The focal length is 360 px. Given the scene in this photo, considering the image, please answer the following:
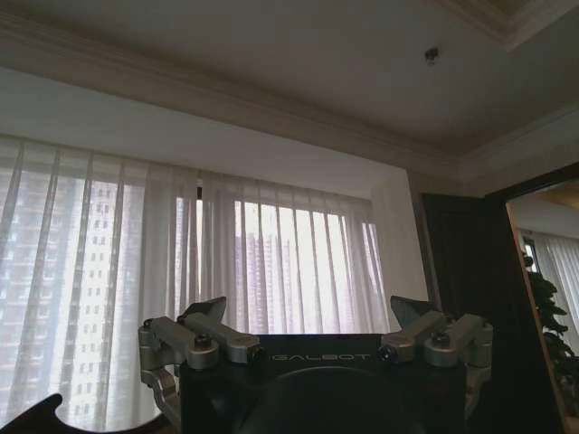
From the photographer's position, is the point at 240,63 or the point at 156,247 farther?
the point at 156,247

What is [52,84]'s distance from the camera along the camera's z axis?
5.247ft

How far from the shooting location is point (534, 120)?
8.305ft

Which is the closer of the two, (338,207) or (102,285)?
(102,285)

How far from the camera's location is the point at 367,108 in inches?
91.68

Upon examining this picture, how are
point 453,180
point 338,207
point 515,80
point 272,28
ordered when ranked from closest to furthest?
1. point 272,28
2. point 515,80
3. point 453,180
4. point 338,207

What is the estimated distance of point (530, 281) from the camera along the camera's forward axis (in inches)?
115.84

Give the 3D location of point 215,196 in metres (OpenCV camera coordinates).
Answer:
(-0.590, -0.186, 2.803)

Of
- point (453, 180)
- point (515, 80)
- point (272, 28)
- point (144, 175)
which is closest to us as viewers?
point (272, 28)

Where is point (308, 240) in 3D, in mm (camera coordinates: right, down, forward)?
(158, 173, 3136)

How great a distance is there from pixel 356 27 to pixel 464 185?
6.123 feet

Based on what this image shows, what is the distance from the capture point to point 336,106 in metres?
2.292

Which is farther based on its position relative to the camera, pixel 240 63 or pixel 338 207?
pixel 338 207

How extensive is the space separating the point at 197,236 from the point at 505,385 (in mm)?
2314

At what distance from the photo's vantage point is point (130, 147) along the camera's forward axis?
222.6 cm

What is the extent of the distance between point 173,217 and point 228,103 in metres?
0.972

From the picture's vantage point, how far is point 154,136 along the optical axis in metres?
2.103

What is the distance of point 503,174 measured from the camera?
8.915 ft

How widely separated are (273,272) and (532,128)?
2.190 meters

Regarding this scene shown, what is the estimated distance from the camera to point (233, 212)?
2.847 meters

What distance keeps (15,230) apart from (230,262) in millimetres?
1336

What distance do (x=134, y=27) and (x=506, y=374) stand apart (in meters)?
2.935

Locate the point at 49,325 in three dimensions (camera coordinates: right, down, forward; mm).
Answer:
(-1362, 597, 1992)
